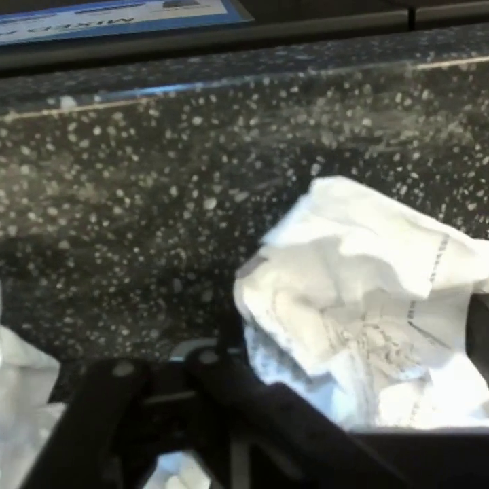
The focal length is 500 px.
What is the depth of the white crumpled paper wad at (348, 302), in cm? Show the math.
Physical size ~ 7.0 cm
Edges: (234, 291), (465, 314)
Size in the image = sqrt((465 - 234)**2 + (314 - 291)**2) = 232 px
Depth = focal length * physical size / size in the image = 500 * 7.0 / 232 = 15.1 cm
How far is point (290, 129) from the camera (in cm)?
13.2
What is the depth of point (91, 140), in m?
0.126
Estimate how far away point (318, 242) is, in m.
0.138
